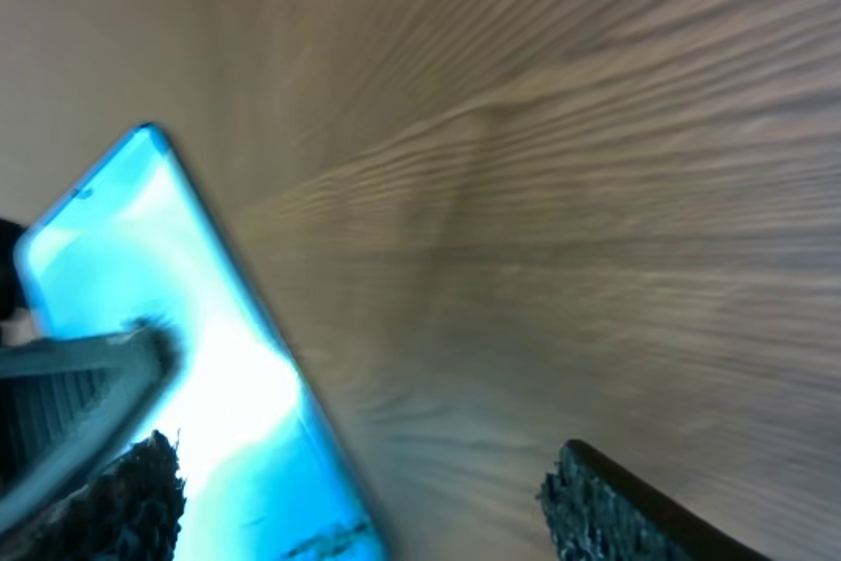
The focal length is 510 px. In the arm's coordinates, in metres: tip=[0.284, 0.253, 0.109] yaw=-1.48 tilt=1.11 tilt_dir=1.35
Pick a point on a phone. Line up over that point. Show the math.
Phone: pixel (125, 259)
Going straight down, the gripper lands at: (744, 367)
Gap right in the image: about -0.084 m
Gap up in the image: about 0.032 m
Image right, in the arm's axes = (cos(yaw), sin(yaw)) = (cos(-1.48), sin(-1.48)) = (0.091, -0.996)
Image up, in the arm's axes = (-sin(yaw), cos(yaw)) = (0.996, 0.091)
Move = gap right * image right + gap up * image up = -0.084 * (0.091, -0.996) + 0.032 * (0.996, 0.091) = (0.024, 0.087) m
Target = tip + move = (0.284, 0.253) + (0.024, 0.087) = (0.308, 0.340) m
Distance to move = sqrt(0.024^2 + 0.087^2) = 0.090 m
Lined up to begin with (within 0.02 m)? 0.090 >= 0.02, so no
